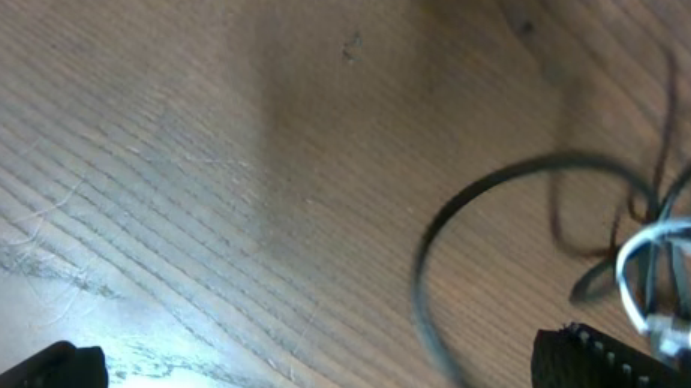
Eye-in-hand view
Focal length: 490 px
The photo places point <406, 199> at a depth of 0.218 metres.
Seen from the camera, point <177, 300> lies at a depth of 0.206 metres.
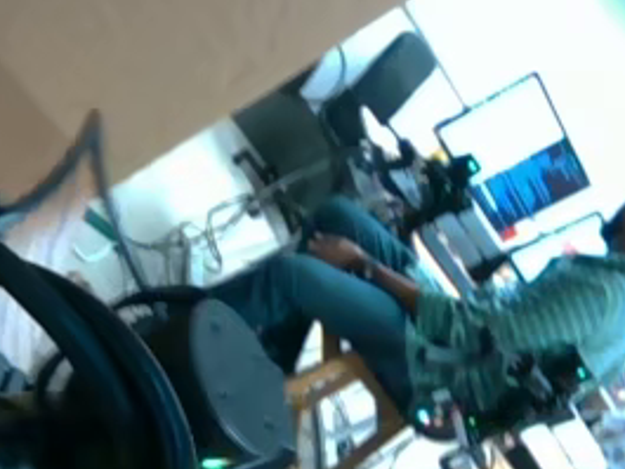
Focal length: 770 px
The photo places point <83, 64> at a depth of 0.788 metres.
Seen from the camera, point <574, 156> lies at a depth of 3.851 metres.
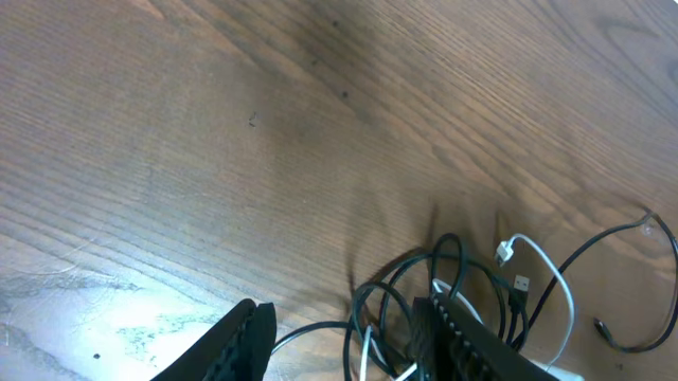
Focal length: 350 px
The photo places point <613, 28> at a depth of 0.402 metres.
Seen from the camera, point <218, 309> lies at a depth of 0.253 metres.
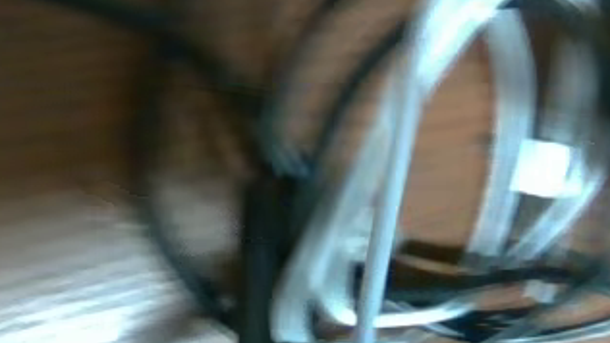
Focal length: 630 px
The photo places point <72, 199> at a depth of 0.128 metres.
Seen from the camera, point <545, 149> lies at a depth of 0.169 metres.
